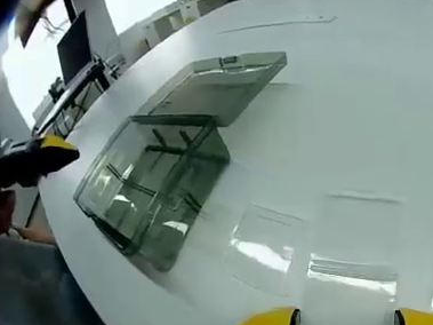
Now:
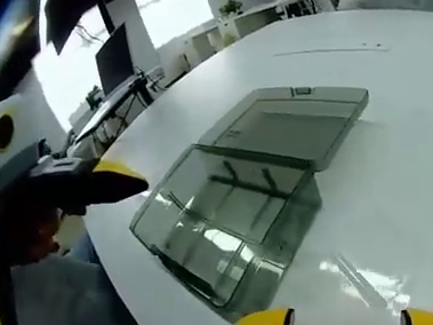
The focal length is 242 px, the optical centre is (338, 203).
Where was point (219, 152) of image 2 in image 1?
[149, 121]
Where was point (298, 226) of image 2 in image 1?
[202, 179]
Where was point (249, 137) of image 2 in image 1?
[180, 106]
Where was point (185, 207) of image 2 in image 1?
[122, 177]
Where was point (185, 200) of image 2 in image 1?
[122, 170]
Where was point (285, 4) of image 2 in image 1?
out of view
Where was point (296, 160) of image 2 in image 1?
[205, 117]
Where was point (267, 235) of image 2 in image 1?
[166, 181]
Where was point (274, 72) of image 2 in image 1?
[218, 48]
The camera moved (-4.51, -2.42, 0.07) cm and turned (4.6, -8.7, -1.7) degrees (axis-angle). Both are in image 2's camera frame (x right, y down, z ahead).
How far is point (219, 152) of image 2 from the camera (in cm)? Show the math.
Same point in image 1: (149, 121)
Lens distortion: too large to triangulate
Estimated depth ≈ 21.7 cm
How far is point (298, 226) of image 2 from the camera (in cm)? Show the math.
Same point in image 1: (202, 179)
Lens distortion: too large to triangulate
Estimated depth ≈ 17.2 cm
